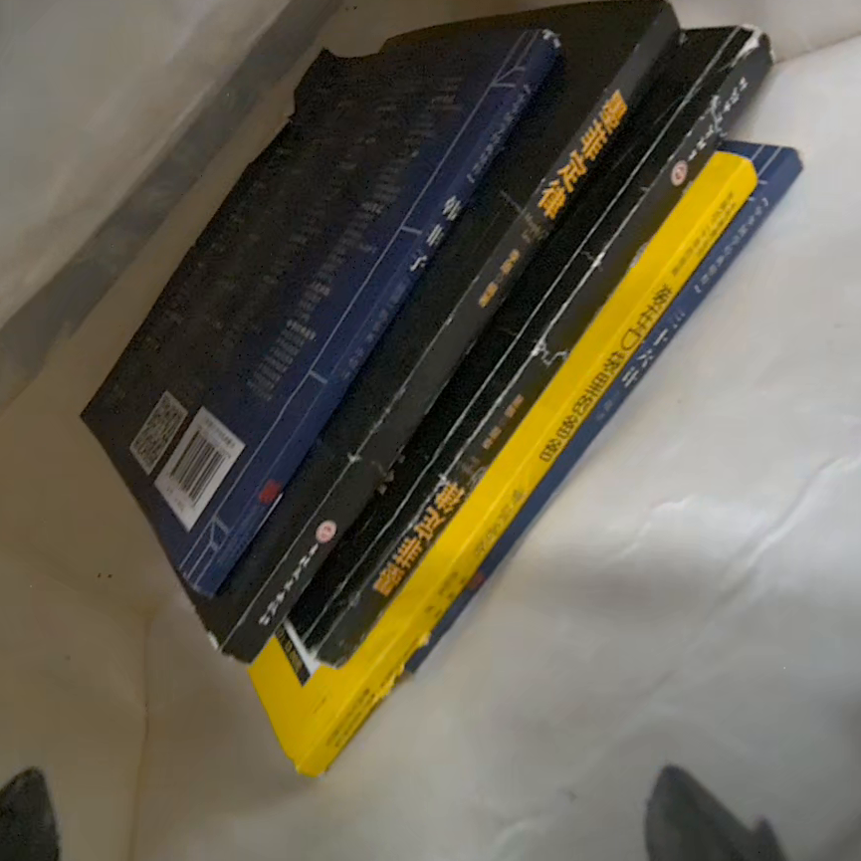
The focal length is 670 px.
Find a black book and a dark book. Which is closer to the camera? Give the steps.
Black book: pixel (709, 80), depth ≈ 17.8 cm
Dark book: pixel (211, 407), depth ≈ 22.1 cm
Compare the depths: 17.8 < 22.1
Closer: black book
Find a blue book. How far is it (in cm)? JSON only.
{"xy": [774, 162], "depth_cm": 17.6}
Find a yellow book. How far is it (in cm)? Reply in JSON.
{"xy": [317, 698], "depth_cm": 19.1}
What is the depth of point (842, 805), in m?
0.112
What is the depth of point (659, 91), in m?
0.186
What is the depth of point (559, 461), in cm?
18.7
